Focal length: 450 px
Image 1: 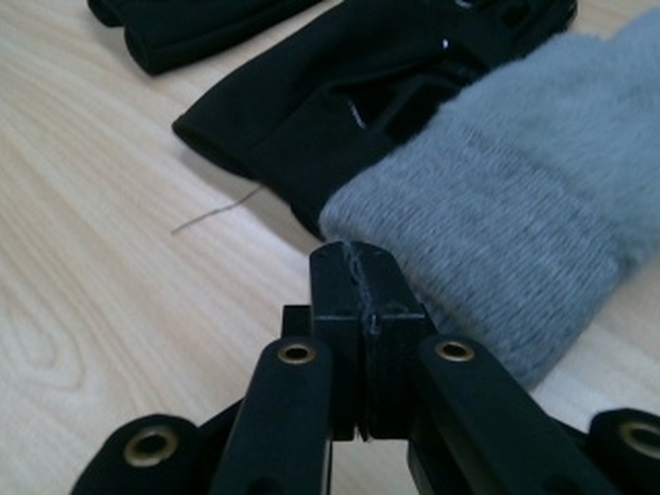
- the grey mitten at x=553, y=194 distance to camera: 142 mm.
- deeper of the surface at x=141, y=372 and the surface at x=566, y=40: The surface at x=566, y=40.
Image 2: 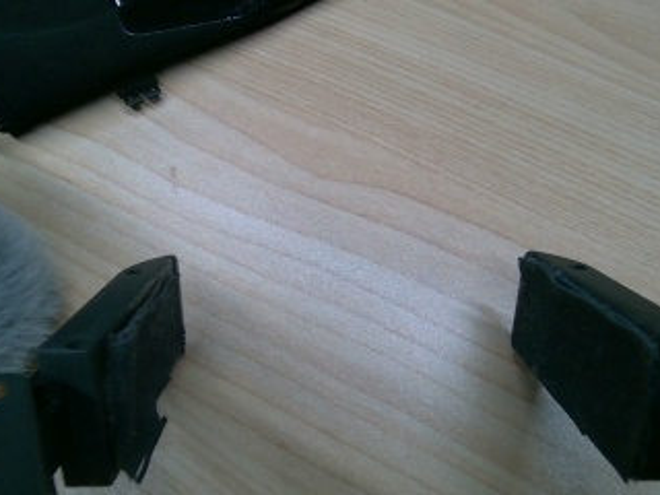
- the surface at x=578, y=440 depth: 100 mm.
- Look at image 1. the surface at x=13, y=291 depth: 162 mm.
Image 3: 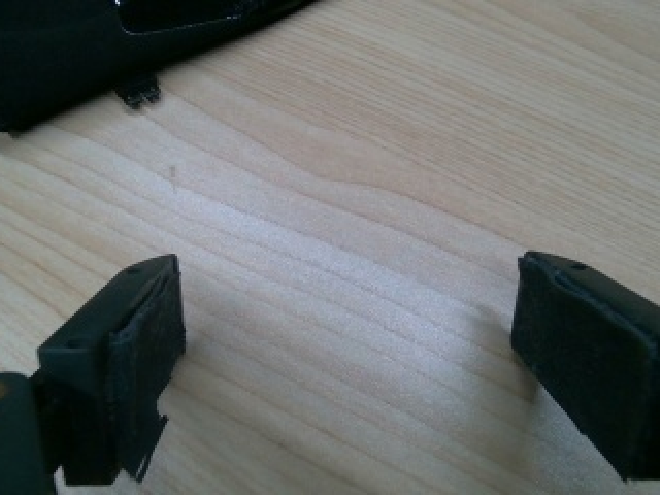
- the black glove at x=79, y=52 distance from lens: 131 mm.
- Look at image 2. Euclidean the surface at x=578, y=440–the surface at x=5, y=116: 170 mm.
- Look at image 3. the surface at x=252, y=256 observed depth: 116 mm.
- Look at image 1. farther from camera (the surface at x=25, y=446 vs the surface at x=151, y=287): The surface at x=151, y=287.
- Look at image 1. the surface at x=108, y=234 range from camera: 175 mm.
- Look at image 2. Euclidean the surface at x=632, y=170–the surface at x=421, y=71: 72 mm.
